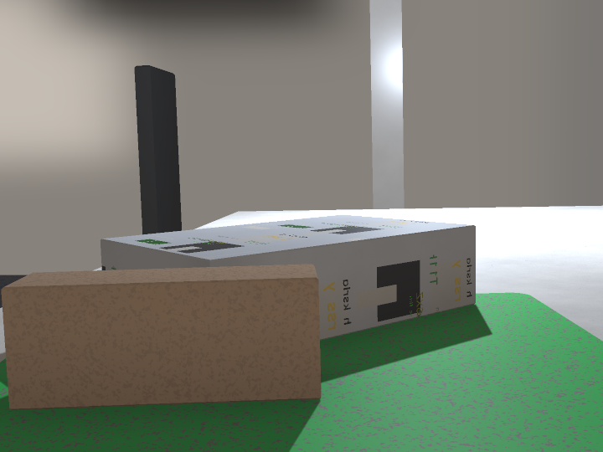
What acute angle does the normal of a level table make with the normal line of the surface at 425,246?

90 degrees

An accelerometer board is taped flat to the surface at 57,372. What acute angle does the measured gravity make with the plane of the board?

0 degrees

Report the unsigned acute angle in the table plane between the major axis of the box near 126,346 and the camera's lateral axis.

2 degrees

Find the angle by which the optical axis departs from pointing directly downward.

84 degrees

